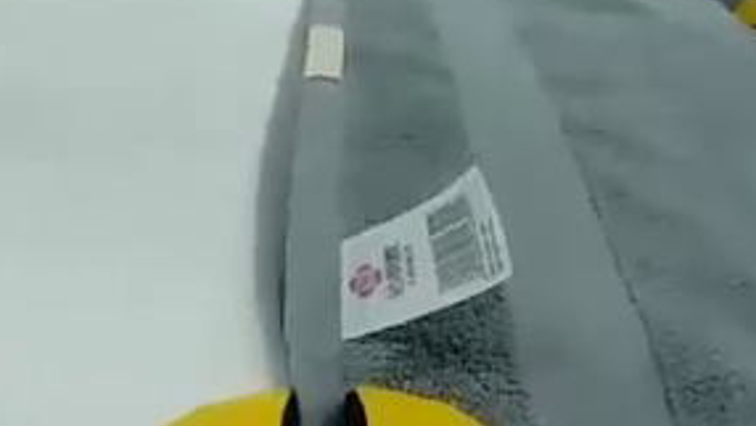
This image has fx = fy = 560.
Operator: With y measured upward from the image's bottom edge, which of the white barcode label at (424, 252) or the small white tag at (326, 51) comes first when sorting by y ascending?
Robot: the white barcode label
Operator: Using a depth slice that isolates whichever of the small white tag at (326, 51) and the white barcode label at (424, 252) is nearer, would the slice exclude the white barcode label at (424, 252)?
Robot: no
Operator: Which way should the camera pan to bring the grey towel at (633, 186) to the centre of the view, right or left?
Robot: right
Operator: With only the camera's flash as light, would the white barcode label at (424, 252) receive more flash light than the small white tag at (326, 51)?
Robot: yes
